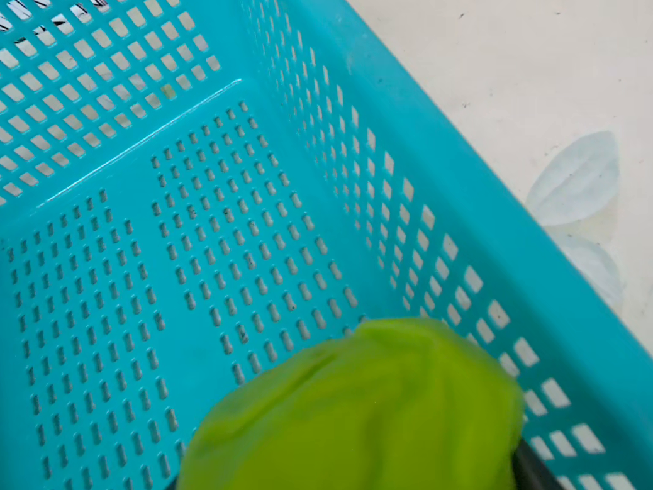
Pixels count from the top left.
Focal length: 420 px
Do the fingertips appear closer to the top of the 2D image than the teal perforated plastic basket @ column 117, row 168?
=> no
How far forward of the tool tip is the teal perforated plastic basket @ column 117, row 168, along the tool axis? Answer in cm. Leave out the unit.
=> 17.6
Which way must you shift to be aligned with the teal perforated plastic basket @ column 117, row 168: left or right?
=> left
